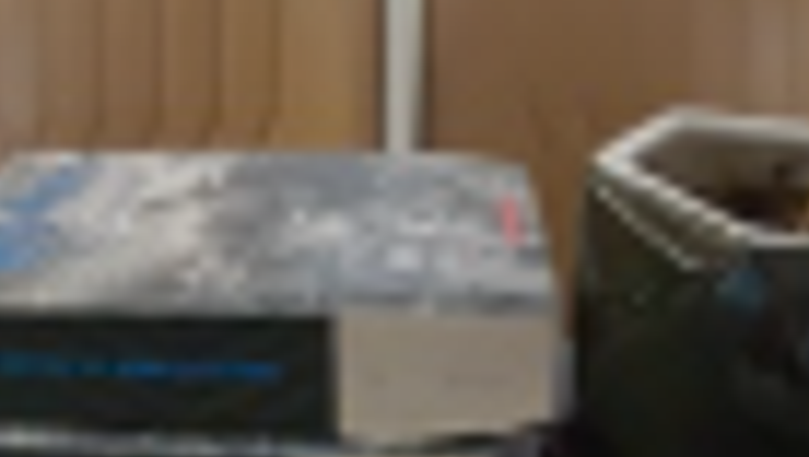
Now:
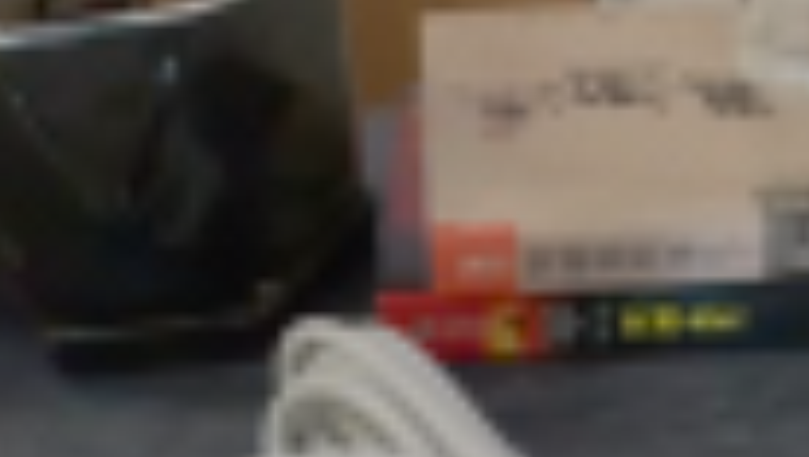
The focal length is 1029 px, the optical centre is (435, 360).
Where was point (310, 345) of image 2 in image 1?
out of view
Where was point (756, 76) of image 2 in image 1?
out of view
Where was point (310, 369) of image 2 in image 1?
out of view
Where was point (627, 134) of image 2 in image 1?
out of view
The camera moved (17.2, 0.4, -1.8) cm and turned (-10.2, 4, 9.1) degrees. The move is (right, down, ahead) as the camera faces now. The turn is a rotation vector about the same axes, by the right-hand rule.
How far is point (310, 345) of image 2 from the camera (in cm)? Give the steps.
In image 1: out of view, so can't triangulate
Estimated depth ≈ 27.1 cm
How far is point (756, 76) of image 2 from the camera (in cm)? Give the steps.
In image 1: out of view, so can't triangulate
Estimated depth ≈ 34.3 cm
